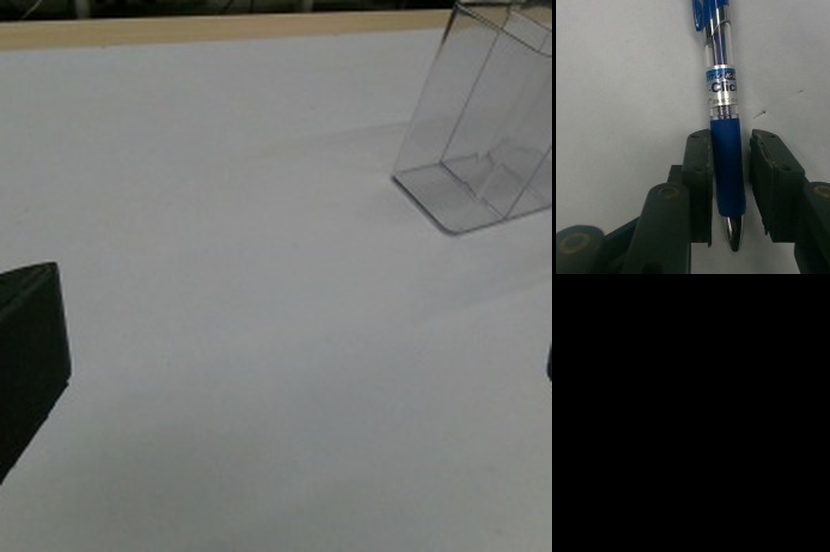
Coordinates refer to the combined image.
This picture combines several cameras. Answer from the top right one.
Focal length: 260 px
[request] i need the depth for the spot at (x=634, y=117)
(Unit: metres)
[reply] 0.114m.
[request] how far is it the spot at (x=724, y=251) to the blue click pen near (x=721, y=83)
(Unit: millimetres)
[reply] 73mm.
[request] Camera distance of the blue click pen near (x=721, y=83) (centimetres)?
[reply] 10.1cm.
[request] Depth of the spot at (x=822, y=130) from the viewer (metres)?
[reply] 0.107m.
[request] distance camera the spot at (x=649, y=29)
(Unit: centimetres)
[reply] 11.1cm.
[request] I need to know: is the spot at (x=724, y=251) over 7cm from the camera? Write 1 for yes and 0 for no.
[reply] 1
